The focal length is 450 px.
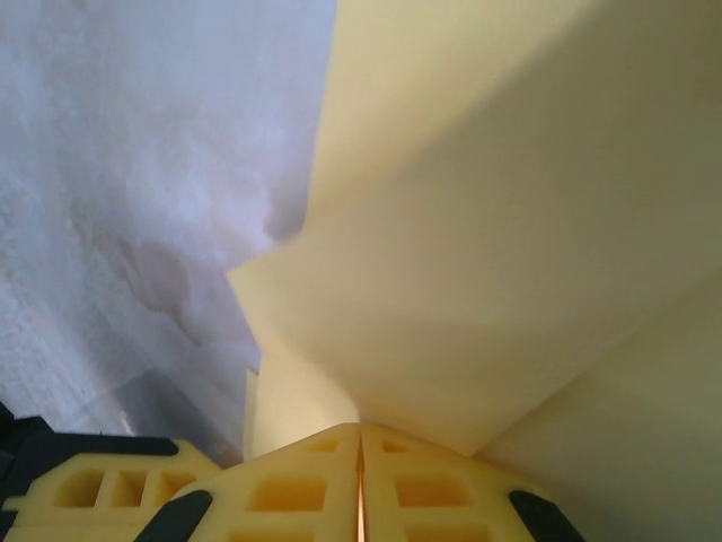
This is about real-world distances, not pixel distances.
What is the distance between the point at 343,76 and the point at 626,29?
0.134 feet

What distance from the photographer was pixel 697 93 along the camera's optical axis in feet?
0.152

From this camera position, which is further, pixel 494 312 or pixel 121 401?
pixel 121 401

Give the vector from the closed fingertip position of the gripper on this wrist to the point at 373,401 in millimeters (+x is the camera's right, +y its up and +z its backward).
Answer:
(2, 10, 4)

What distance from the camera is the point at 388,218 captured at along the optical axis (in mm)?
75

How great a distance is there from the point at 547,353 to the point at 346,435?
0.039 m

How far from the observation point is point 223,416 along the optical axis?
0.431ft

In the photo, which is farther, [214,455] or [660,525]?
[214,455]

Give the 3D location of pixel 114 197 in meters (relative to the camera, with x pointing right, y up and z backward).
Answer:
(-0.076, 0.024, -0.135)

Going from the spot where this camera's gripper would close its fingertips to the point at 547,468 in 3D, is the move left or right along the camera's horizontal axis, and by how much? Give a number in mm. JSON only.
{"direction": "right", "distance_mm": 29}

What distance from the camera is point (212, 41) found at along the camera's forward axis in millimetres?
89

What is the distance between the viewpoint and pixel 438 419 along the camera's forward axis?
81 millimetres

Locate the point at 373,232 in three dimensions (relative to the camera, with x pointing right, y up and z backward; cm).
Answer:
(0.2, 0.8, -7.8)

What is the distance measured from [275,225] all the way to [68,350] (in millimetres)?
177

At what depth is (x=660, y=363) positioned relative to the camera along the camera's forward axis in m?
0.056

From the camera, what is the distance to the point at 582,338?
0.061m

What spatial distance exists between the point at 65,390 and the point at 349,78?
0.242 metres

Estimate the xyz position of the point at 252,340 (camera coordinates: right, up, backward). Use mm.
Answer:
(-27, -16, -111)

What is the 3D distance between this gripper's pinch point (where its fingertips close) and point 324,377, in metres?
0.016

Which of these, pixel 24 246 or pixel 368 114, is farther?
pixel 24 246

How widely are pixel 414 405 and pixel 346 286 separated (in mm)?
26

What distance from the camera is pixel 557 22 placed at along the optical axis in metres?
0.052

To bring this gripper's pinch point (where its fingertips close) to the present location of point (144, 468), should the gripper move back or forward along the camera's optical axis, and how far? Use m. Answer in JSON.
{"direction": "forward", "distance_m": 0.028}

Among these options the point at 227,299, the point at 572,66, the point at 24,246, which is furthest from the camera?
the point at 24,246

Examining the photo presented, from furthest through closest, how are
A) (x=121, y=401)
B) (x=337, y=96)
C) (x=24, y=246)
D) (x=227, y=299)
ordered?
(x=24, y=246) → (x=121, y=401) → (x=227, y=299) → (x=337, y=96)

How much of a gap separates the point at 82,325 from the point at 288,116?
0.513 feet

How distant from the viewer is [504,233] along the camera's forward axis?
0.209 feet
